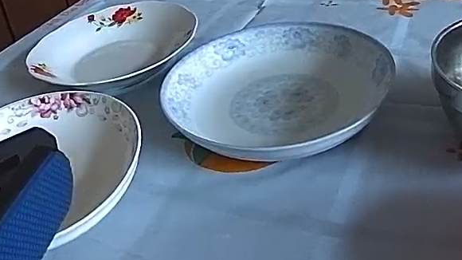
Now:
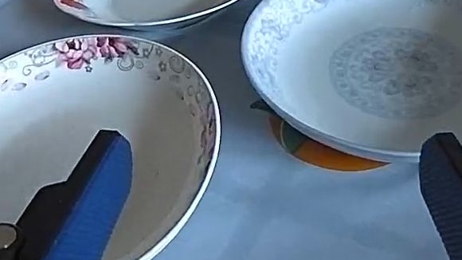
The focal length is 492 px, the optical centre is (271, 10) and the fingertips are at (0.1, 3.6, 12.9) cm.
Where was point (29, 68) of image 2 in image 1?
[12, 118]
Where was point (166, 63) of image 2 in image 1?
[110, 107]
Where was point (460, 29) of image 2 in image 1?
[336, 70]
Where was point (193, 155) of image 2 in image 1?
[125, 164]
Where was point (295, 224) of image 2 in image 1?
[197, 206]
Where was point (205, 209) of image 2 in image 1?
[132, 201]
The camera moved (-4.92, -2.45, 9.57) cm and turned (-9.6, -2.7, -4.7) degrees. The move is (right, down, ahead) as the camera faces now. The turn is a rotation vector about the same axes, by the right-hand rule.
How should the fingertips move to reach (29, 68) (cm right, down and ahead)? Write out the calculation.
Match in image 1: (12, 118)
Lens distortion: too large to triangulate
Depth ≈ 26.0 cm
Right of the camera ≈ -14.1 cm
Down from the camera ≈ 3.4 cm
From the fingertips = (right, down, depth) - fingertips = (-14.1, 3.4, 26.0) - (0.1, 3.6, 12.9) = (-14.2, -0.2, 13.1) cm
Would the fingertips close on that exact spot? no
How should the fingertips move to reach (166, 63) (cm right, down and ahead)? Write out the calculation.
Match in image 1: (110, 107)
Lens distortion: too large to triangulate
Depth ≈ 25.0 cm
Right of the camera = (x - centre x) × depth / focal length = (166 - 271) × 25.0 / 492 = -5.3 cm
Down from the camera = (y - centre y) × depth / focal length = (63 - 10) × 25.0 / 492 = 2.7 cm
From the fingertips = (right, down, depth) - fingertips = (-5.3, 2.7, 25.0) - (0.1, 3.6, 12.9) = (-5.4, -0.9, 12.1) cm
Would the fingertips close on that exact spot? no
